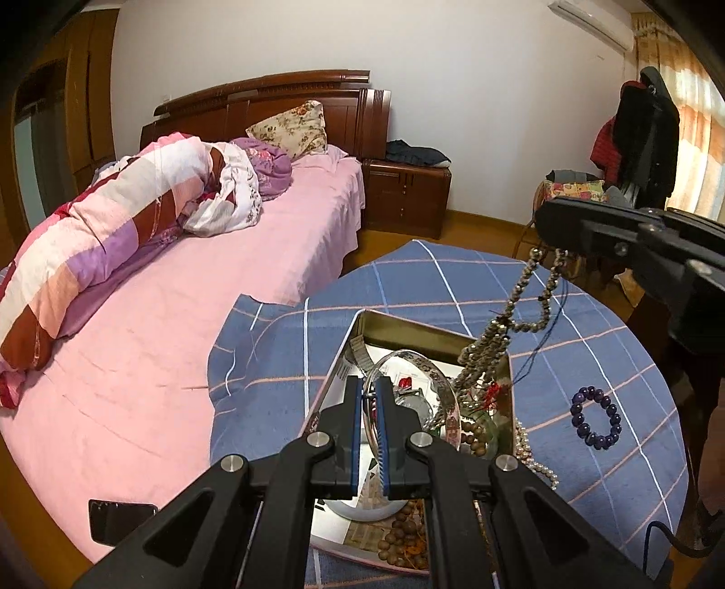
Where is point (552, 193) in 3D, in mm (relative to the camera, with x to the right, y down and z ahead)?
(1020, -653, 1172)

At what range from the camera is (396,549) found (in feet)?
0.441

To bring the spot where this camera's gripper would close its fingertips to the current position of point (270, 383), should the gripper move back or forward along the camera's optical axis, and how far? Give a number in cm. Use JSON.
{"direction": "forward", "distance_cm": 10.3}

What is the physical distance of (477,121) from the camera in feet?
4.926

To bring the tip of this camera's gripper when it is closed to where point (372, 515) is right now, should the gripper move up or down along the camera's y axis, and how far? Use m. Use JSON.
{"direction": "down", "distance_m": 0.101}

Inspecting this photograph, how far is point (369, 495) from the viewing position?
0.170 metres

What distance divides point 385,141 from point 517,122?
1.024 m

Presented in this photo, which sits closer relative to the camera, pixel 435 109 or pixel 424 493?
pixel 424 493

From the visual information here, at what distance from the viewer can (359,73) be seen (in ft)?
4.195

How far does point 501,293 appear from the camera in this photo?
1.185 feet

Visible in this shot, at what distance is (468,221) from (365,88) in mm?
1268

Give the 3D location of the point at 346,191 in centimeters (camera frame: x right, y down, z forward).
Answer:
(-8.3, -53.4, 114.8)

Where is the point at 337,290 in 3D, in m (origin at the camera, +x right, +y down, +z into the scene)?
(-0.034, -0.028, 0.340)

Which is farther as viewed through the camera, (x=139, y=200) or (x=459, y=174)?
(x=459, y=174)

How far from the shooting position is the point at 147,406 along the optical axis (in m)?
0.332

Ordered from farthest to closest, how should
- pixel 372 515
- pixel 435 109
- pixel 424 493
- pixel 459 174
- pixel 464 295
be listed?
pixel 459 174
pixel 435 109
pixel 464 295
pixel 372 515
pixel 424 493

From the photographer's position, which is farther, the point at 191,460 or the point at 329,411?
the point at 191,460

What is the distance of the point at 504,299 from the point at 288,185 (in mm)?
1038

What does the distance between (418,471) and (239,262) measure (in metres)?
0.684

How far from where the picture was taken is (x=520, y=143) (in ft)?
5.067

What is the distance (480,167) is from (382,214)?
34.75 inches

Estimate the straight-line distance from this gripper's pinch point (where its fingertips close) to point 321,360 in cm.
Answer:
13.2

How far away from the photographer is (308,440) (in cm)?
7.7

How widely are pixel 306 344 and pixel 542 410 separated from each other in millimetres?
253

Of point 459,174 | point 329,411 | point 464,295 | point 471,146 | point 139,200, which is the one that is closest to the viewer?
point 329,411

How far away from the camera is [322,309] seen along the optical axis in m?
0.310

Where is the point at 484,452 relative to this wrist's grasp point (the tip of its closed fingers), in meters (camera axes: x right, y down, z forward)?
(0.094, 0.075, 0.054)
